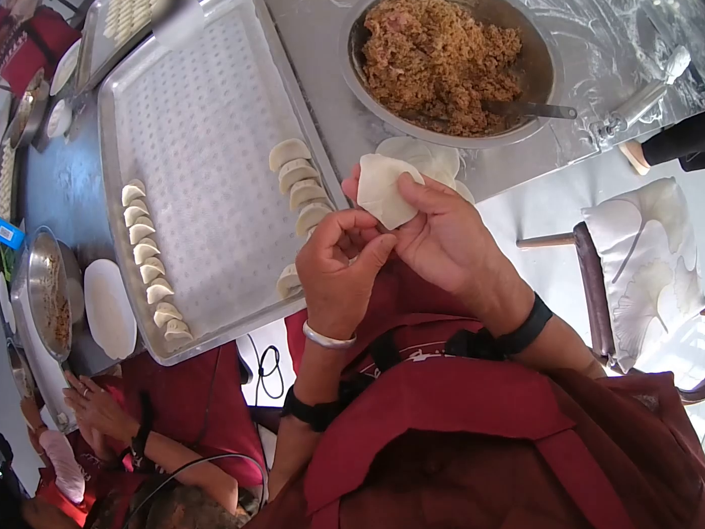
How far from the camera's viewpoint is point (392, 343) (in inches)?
14.55

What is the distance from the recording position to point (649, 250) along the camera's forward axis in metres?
0.435

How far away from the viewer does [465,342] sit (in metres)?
0.285

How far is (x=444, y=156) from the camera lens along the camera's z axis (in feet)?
1.238

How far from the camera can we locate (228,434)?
0.531 meters

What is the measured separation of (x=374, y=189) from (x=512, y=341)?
195 mm

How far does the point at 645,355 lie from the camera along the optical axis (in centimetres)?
42.7

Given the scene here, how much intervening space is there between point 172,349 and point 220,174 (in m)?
0.293

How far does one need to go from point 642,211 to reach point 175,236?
0.915m

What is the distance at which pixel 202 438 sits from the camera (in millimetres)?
511

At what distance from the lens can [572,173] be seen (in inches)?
35.10

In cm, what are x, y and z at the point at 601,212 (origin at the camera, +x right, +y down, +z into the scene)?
(51.5, -10.7, 49.0)

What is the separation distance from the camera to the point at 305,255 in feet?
0.885

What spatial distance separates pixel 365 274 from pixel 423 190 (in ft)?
0.292

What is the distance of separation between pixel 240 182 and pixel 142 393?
55.0 centimetres

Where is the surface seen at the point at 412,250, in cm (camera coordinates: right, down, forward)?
(5.5, -1.3, 28.1)

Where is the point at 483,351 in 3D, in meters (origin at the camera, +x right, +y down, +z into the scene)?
(0.126, 0.087, 0.278)

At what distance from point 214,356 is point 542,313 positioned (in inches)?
23.80
